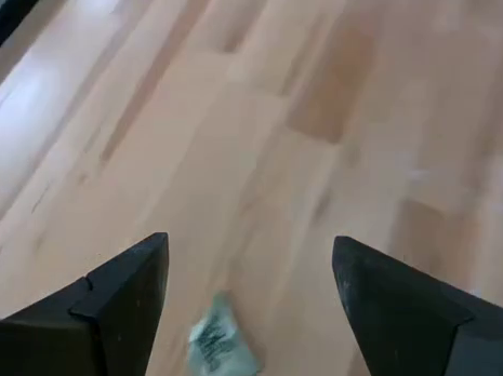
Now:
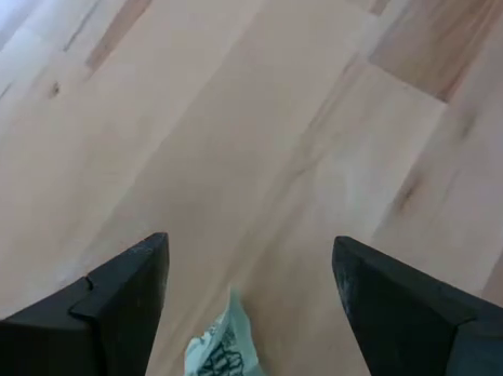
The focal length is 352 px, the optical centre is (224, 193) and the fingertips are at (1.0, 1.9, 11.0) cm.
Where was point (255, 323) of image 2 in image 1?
[235, 307]
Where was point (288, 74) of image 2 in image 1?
[233, 143]
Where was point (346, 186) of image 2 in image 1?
[281, 208]
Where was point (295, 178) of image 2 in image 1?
[246, 210]
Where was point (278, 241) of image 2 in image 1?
[241, 253]
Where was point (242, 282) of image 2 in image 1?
[222, 282]
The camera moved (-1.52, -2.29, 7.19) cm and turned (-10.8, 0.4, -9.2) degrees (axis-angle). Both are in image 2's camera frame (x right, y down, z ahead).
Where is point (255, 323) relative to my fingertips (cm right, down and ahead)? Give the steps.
Match in image 1: (235, 307)
Lens distortion: small
Corrected for the turn = (235, 307) rotated by (10.8, -0.4, 9.2) degrees = (220, 237)
Shift in y = 237 - 323 = -86 px
Pixels from centre = 237 - 193 = 44 px
Depth = (focal length × move down - pixels from centre × move ahead) / shift = (352 × (-2.29) - 44 × 7.19) / (-86) = (-806.08 - 316.36) / (-86) = -1122.44 / (-86) = 13.1 cm
Right of the camera = (x - centre x) × depth / focal length = (255 - 224) × 13.1 / 352 = 1.2 cm
Down from the camera = (y - centre y) × depth / focal length = (323 - 193) × 13.1 / 352 = 4.8 cm
From the fingertips = (right, down, depth) - fingertips = (1.2, 4.8, 13.1) - (1.0, 1.9, 11.0) = (0.2, 2.9, 2.1) cm
If I closed now, would that point be between the fingertips? no
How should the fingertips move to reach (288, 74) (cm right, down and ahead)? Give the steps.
Match in image 1: (233, 143)
Lens distortion: small
Corrected for the turn = (233, 143) rotated by (10.8, -0.4, 9.2) degrees = (245, 75)
Shift in x = 245 - 288 = -43 px
Pixels from centre = 245 - 224 = 21 px
Depth = (focal length × move right - pixels from centre × move ahead) / shift = (352 × (-1.52) - 21 × 7.19) / (-43) = (-535.04 - 150.99) / (-43) = -686.03 / (-43) = 16.0 cm
Right of the camera = (x - centre x) × depth / focal length = (288 - 224) × 16.0 / 352 = 2.9 cm
Down from the camera = (y - centre y) × depth / focal length = (74 - 193) × 16.0 / 352 = -5.4 cm
From the fingertips = (right, down, depth) - fingertips = (2.9, -5.4, 16.0) - (1.0, 1.9, 11.0) = (1.9, -7.3, 5.0) cm
If I closed now, would that point be between the fingertips? no
